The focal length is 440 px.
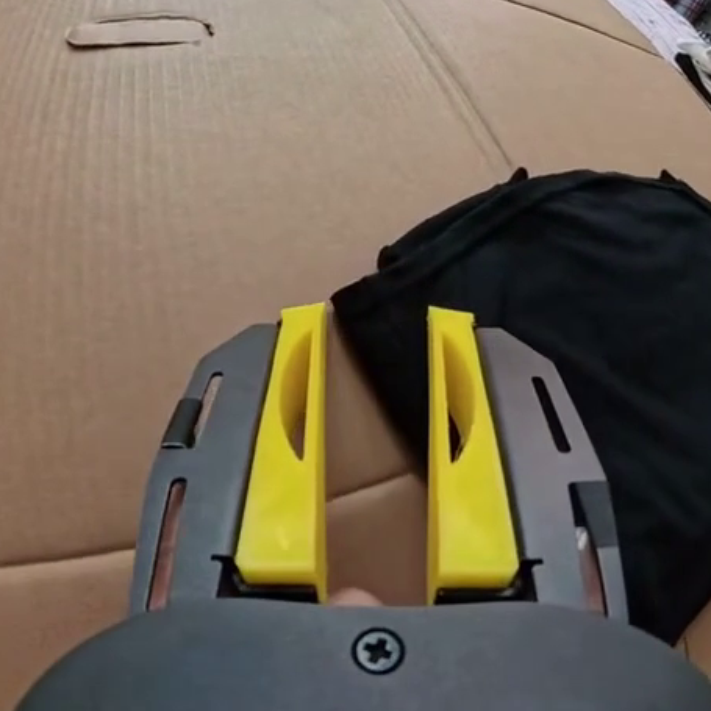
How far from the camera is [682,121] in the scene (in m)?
0.596

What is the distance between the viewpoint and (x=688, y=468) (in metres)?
0.278

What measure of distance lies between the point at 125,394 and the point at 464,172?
30.5cm

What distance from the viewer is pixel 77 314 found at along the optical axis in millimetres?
218

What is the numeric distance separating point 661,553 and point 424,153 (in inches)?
13.75

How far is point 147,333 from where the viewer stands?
0.227 m

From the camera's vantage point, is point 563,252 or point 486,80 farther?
point 486,80

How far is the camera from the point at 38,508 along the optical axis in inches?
7.09

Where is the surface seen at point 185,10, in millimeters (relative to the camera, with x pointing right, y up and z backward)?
(-173, 336, -332)

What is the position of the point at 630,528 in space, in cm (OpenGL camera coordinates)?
(17.2, -11.3, -23.6)

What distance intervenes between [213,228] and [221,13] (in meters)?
0.275

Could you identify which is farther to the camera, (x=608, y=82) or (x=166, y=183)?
(x=608, y=82)

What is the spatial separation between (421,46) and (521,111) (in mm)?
134

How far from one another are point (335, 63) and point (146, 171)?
21.5 cm

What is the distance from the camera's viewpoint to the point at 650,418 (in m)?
0.292

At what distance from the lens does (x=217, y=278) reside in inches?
9.83

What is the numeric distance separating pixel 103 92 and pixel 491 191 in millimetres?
321

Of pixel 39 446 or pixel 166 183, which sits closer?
pixel 39 446

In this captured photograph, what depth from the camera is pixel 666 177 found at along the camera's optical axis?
0.441m

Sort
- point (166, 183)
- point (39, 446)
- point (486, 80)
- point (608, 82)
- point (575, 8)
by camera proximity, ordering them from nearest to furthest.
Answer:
point (39, 446)
point (166, 183)
point (486, 80)
point (608, 82)
point (575, 8)

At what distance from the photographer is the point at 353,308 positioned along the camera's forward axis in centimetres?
25.0

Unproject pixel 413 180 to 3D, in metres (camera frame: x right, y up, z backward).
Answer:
(0.045, 0.135, -0.323)

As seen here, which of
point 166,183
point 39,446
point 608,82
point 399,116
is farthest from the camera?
point 608,82
